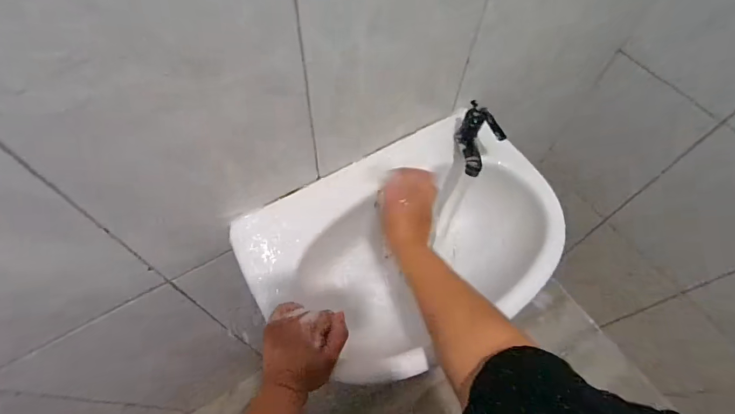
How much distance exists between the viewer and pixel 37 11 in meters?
0.233

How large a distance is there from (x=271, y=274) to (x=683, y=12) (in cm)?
94.5

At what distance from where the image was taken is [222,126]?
39.5 cm

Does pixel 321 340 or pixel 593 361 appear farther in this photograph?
pixel 593 361

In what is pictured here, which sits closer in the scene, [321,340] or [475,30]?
[321,340]

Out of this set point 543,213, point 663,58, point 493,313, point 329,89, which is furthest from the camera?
point 663,58

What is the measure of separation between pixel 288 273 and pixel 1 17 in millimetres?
354

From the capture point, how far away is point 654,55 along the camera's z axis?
33.17 inches

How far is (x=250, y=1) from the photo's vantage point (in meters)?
0.306

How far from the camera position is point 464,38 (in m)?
0.494

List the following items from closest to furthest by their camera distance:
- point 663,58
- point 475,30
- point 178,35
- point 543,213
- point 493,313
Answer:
1. point 178,35
2. point 493,313
3. point 475,30
4. point 543,213
5. point 663,58

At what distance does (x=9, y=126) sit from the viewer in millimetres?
275

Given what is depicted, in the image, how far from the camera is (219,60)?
331 millimetres

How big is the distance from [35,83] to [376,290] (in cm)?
46.3

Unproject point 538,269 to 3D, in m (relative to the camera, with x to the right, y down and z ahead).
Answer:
(0.232, 0.084, 0.513)

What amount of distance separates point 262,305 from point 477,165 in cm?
33.4

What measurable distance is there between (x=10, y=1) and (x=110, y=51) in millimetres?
55

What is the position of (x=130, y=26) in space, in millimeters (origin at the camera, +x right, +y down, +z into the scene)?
(-167, -127, 266)

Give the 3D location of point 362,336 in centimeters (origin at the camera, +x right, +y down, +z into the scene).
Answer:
(-0.7, 18.2, 53.2)

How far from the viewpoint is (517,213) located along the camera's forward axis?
569 mm

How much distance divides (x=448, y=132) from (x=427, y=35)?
6.98 inches

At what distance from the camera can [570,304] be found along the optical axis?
4.102 feet

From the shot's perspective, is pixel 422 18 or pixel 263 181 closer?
pixel 422 18
